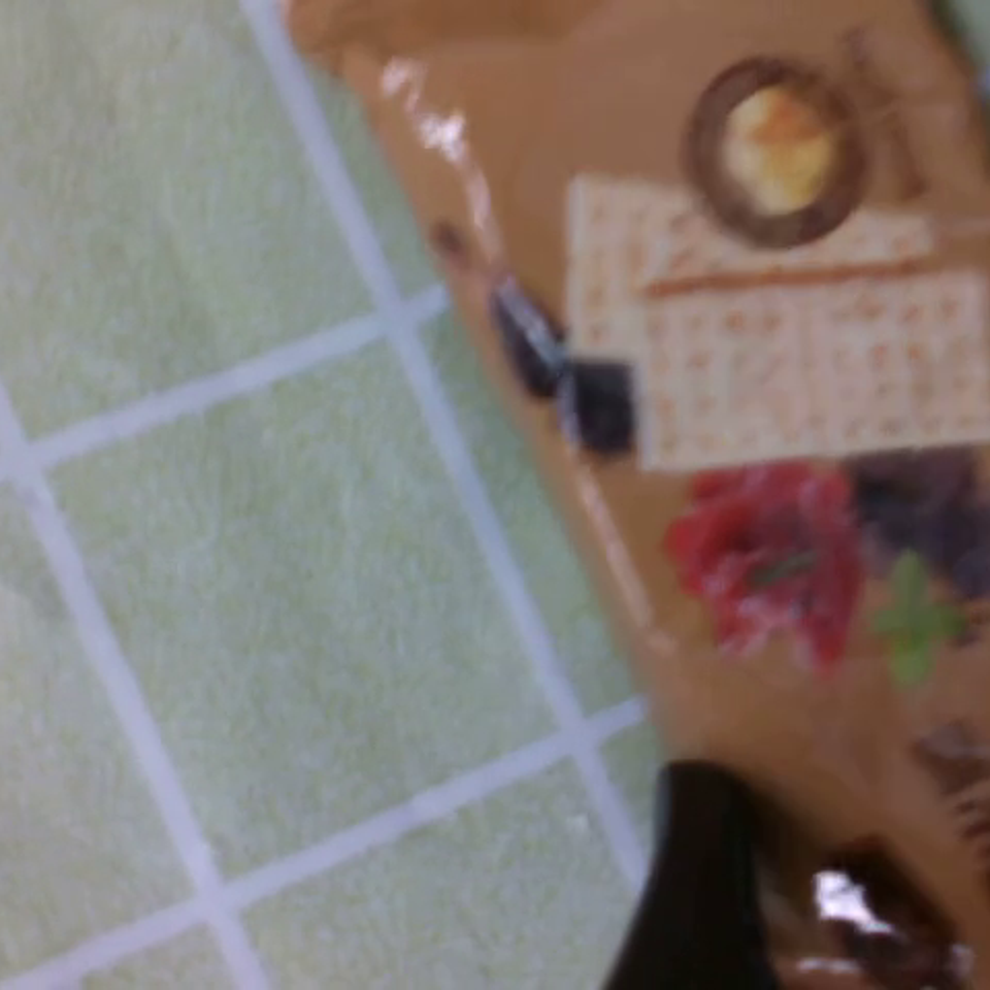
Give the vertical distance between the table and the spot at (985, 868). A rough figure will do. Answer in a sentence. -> Relative to the table, the height of the spot at (985, 868) is 2 cm.
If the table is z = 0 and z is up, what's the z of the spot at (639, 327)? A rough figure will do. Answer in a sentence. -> The spot at (639, 327) is 2 cm above the table.
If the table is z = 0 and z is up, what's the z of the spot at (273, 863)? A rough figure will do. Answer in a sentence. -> Measured up from the table, the spot at (273, 863) is at 0 cm.
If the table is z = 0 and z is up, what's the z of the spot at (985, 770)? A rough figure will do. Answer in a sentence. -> The spot at (985, 770) is 2 cm above the table.
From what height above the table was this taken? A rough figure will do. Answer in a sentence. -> The camera is 13 cm above the table.
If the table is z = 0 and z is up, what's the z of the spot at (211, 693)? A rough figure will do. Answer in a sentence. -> Relative to the table, the height of the spot at (211, 693) is 0 cm.
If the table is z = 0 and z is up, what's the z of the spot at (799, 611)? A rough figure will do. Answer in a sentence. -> Measured up from the table, the spot at (799, 611) is at 2 cm.
